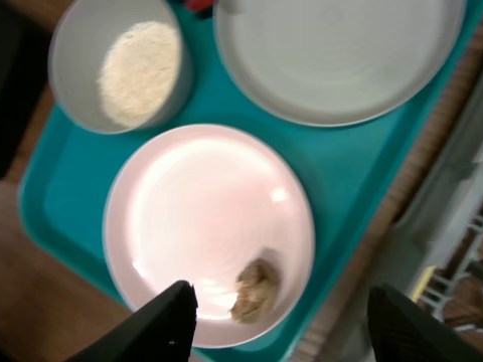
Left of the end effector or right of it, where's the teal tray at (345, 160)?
For alignment with the teal tray at (345, 160), the direction of travel is right.

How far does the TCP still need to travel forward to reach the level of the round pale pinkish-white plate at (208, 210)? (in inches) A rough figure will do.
The round pale pinkish-white plate at (208, 210) lies ahead of the gripper tips, along the gripper axis, by 7in.

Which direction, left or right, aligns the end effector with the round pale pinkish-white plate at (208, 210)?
Relative to the end effector, the round pale pinkish-white plate at (208, 210) falls on the left.

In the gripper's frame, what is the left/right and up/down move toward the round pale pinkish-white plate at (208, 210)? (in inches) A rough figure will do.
The in-plane displacement from the gripper axis to the round pale pinkish-white plate at (208, 210) amounts to 3in left and 3in down.

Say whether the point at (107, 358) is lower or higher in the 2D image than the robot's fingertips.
In the 2D image, the point at (107, 358) appears lower than the robot's fingertips.

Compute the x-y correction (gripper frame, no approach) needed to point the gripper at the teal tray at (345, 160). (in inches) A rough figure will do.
The alignment correction needed for the teal tray at (345, 160) in the gripper's frame is 2in right and 1in down.

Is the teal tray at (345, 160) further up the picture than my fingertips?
Yes.

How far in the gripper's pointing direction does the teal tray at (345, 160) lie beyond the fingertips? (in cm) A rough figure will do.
Along the tool axis, the teal tray at (345, 160) sits beyond the tool tip by 18cm.

